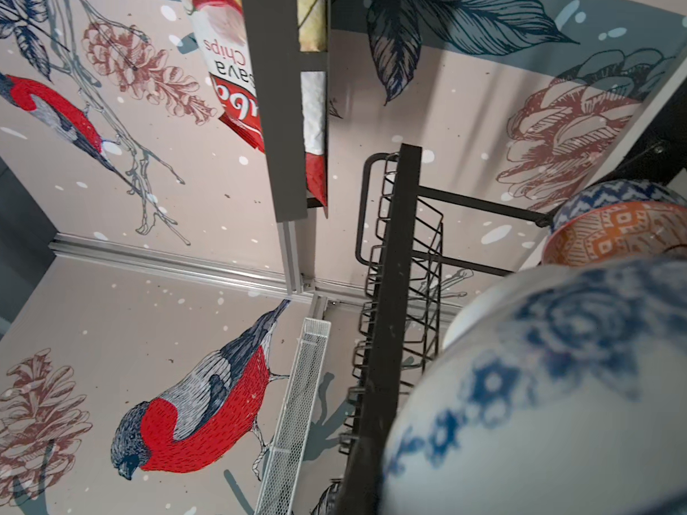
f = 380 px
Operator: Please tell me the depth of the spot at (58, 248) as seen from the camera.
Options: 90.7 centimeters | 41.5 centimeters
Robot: 90.7 centimeters
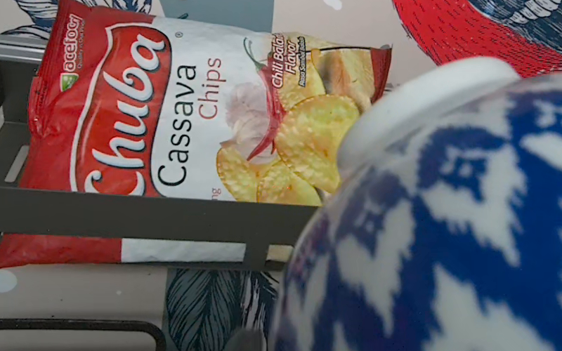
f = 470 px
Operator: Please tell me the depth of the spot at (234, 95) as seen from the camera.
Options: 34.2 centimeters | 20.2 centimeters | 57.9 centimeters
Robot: 34.2 centimeters
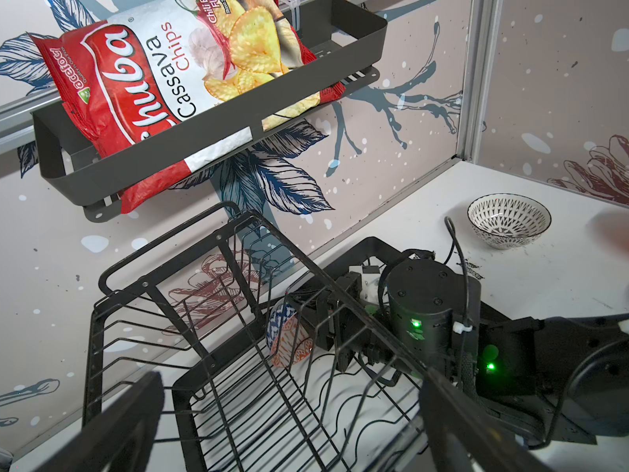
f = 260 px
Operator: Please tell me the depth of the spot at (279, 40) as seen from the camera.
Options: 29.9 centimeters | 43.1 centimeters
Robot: 29.9 centimeters
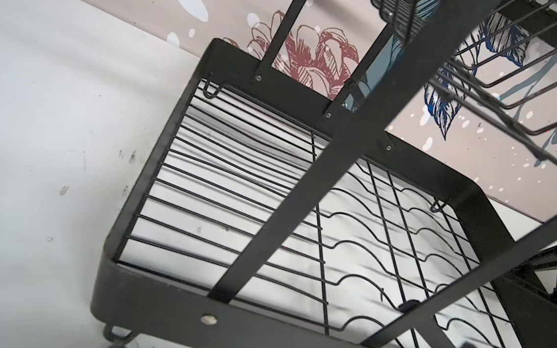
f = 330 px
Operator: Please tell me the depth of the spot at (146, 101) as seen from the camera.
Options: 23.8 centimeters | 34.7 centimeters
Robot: 34.7 centimeters
